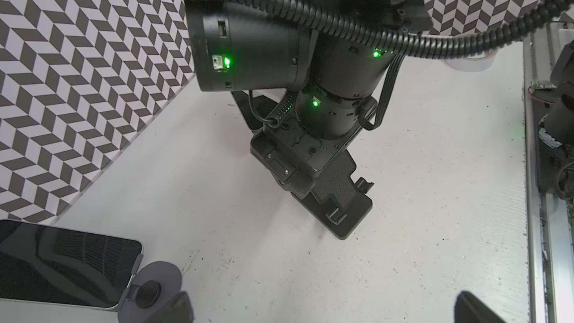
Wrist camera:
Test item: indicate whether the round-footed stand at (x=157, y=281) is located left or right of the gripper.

left

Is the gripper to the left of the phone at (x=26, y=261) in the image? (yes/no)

No

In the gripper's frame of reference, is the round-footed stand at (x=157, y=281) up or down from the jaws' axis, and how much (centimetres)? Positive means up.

-22.1

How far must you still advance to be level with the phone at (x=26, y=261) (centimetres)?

14.2

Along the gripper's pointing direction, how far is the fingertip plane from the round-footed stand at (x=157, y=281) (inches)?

7.5

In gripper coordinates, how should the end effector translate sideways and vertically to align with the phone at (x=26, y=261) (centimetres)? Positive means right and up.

(-30.4, -12.9)

